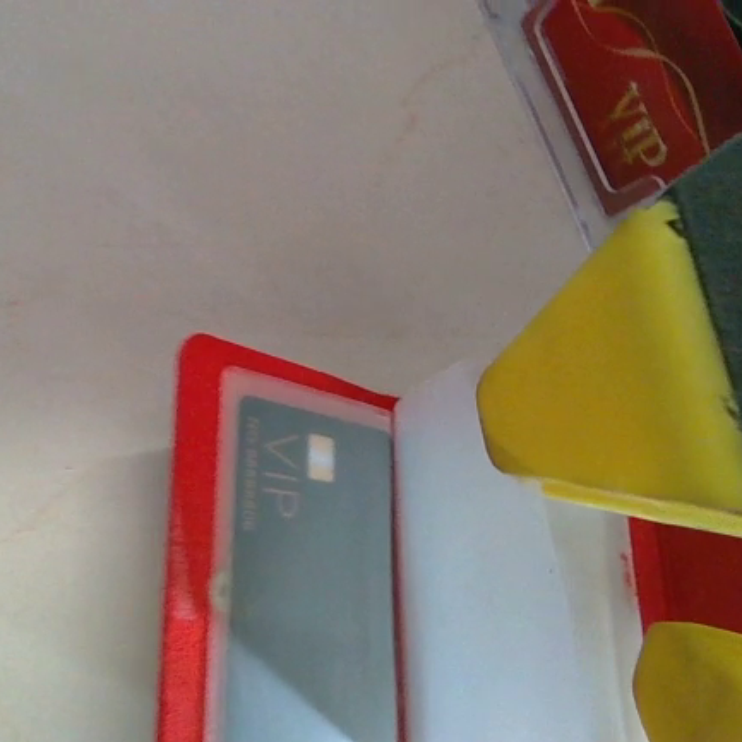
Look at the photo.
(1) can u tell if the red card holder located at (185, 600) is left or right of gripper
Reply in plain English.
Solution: In the photo, the red card holder located at (185, 600) is found to the left of the gripper.
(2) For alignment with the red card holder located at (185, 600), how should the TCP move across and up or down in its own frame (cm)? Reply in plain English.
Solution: The sideways and vertical offset from the gripper's axis to the red card holder located at (185, 600) is 2.2 cm to the left and 2.0 cm down.
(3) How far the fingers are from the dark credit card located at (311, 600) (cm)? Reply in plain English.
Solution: Measured from the fingertips, the dark credit card located at (311, 600) is 5.8 cm away.
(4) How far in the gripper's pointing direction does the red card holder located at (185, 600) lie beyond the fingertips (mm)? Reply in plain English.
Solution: The approach depth from the fingertips to the red card holder located at (185, 600) is about 35 mm.
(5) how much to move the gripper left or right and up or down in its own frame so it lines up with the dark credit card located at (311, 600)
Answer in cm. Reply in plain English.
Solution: The alignment correction needed for the dark credit card located at (311, 600) in the gripper frame is 0.4 cm to the right and 3.2 cm down.
